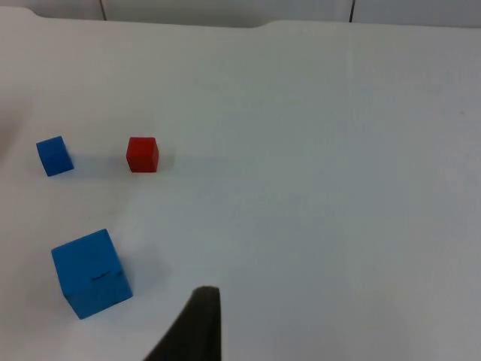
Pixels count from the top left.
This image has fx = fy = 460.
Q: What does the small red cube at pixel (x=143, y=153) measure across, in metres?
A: Somewhere near 0.036 m.
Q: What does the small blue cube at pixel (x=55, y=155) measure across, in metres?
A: Somewhere near 0.030 m.
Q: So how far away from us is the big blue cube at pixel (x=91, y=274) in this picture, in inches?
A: The big blue cube at pixel (x=91, y=274) sits about 15.1 in away.
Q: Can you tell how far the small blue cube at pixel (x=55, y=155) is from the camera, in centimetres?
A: It's about 50.5 cm away.
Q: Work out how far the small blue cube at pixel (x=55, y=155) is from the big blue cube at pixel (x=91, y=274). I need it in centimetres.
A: They're about 18.1 cm apart.
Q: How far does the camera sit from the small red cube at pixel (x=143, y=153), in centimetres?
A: Looks like 50.2 cm.
